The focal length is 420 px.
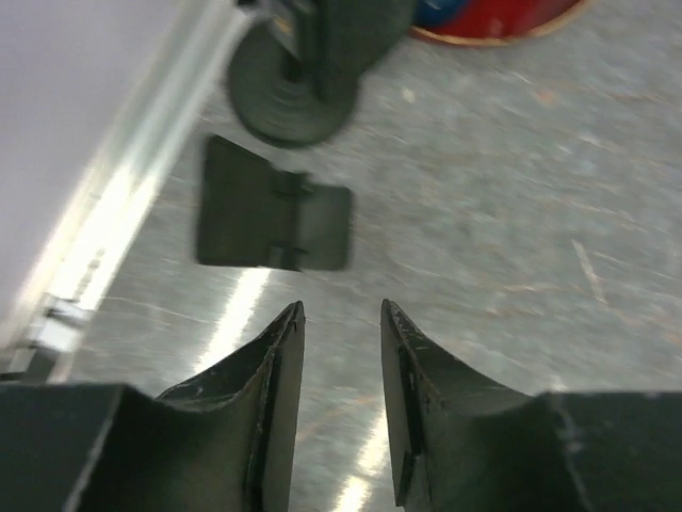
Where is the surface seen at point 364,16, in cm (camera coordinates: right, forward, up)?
(0.8, 19.7, 11.4)

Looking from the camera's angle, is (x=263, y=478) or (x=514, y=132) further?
(x=514, y=132)

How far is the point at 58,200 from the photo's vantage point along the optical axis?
13.97 inches

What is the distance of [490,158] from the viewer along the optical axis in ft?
1.210

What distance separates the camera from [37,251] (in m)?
0.359

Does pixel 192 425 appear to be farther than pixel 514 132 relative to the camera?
No

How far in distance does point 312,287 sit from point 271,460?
0.271m

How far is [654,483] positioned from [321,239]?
0.322m

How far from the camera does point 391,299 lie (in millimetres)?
359

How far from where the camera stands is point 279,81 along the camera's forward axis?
0.332 m

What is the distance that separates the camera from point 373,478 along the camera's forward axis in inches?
14.06

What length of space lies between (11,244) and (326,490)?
0.325m

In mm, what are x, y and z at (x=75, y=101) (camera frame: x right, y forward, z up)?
(-208, 316, 119)

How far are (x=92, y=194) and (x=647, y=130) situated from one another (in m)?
0.513

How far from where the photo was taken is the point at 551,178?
1.232ft

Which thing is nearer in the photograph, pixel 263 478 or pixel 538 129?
pixel 263 478

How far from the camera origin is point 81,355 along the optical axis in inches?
13.02
